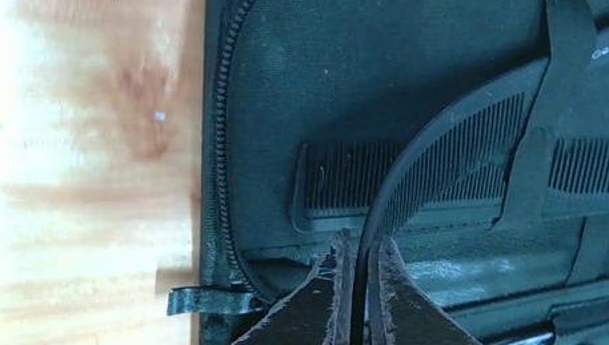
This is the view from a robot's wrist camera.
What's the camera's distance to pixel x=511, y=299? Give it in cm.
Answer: About 22.1 centimetres.
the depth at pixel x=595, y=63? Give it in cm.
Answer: About 19.0 centimetres.
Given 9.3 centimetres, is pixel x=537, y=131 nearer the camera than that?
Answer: No.
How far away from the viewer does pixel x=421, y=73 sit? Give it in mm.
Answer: About 172 millimetres.
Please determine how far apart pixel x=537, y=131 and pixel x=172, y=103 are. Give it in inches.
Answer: About 4.8 inches.
